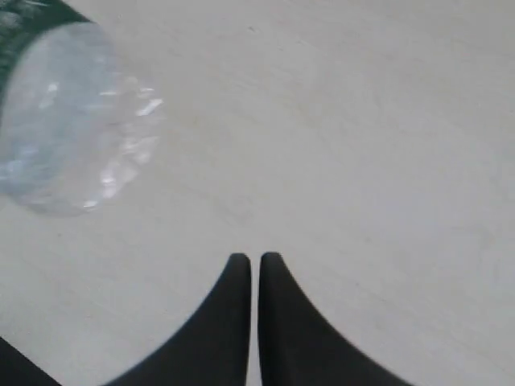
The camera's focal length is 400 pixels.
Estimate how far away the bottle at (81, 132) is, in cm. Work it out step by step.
Actual size ≈ 15.2 cm
Edges: (81, 15), (81, 212)
Size in pixels = 212 − 15 = 197 px
Depth = focal length × actual size ÷ size in pixels = 400 × 15.2 ÷ 197 = 30.9 cm
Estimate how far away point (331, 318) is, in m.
0.283
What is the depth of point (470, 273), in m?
0.254
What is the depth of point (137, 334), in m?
0.327
